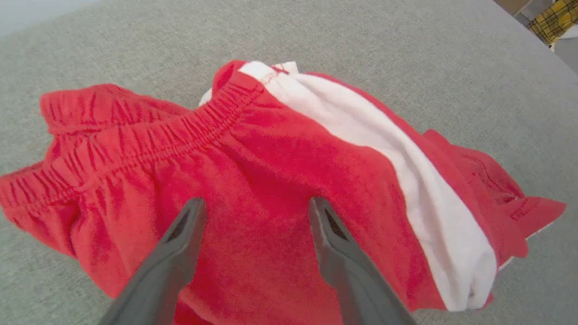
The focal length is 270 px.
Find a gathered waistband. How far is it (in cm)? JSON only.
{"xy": [139, 146], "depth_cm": 12.1}
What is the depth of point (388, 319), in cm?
6.0
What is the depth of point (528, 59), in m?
0.298
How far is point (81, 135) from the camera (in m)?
0.128
